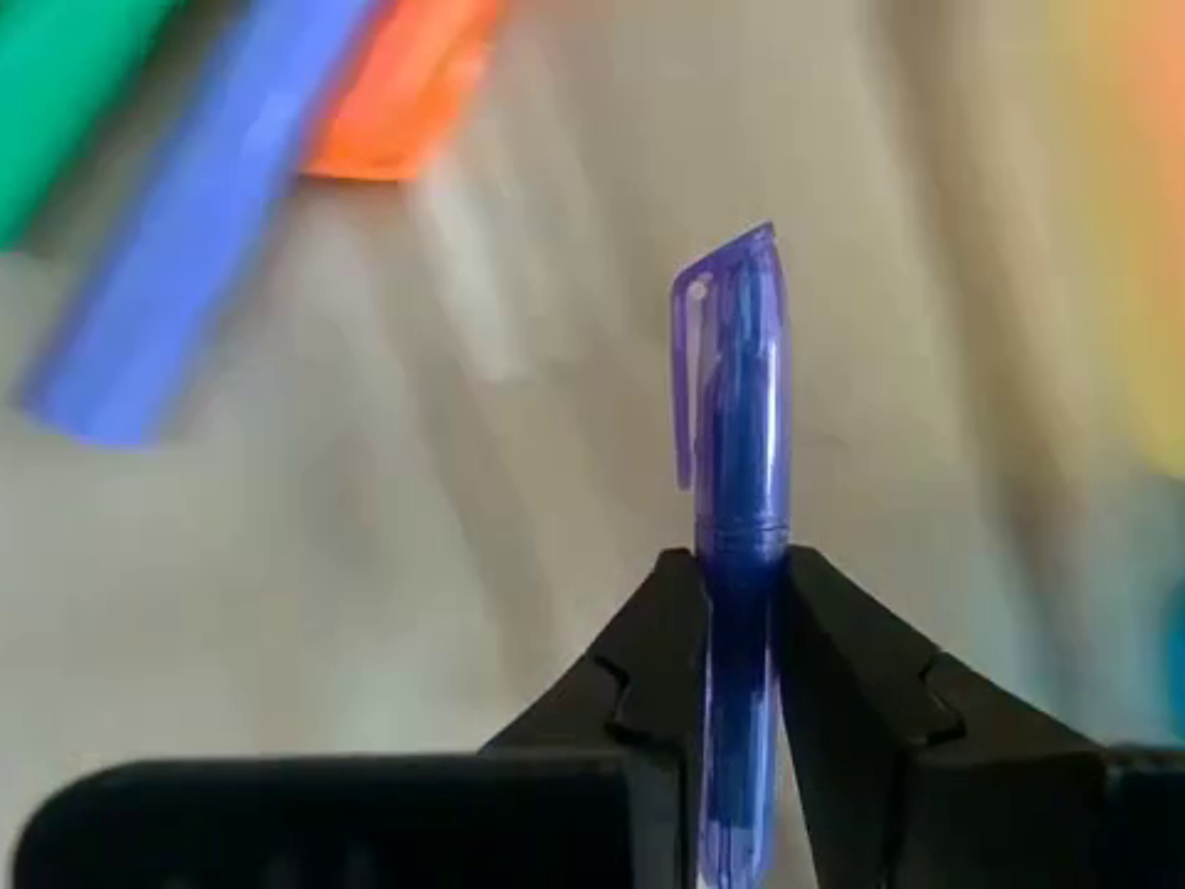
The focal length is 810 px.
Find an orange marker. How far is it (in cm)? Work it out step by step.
Pixel: (403, 102)
Edges: (362, 63), (459, 117)
Size in the image = √((459 − 362)² + (117 − 63)²) = 111 px
Real size ≈ 1.6 cm
Distance = focal length × real size / size in the image = 810 × 1.6 / 111 = 11.7 cm
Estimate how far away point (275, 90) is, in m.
0.114
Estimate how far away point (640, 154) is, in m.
0.139
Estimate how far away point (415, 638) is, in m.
0.142
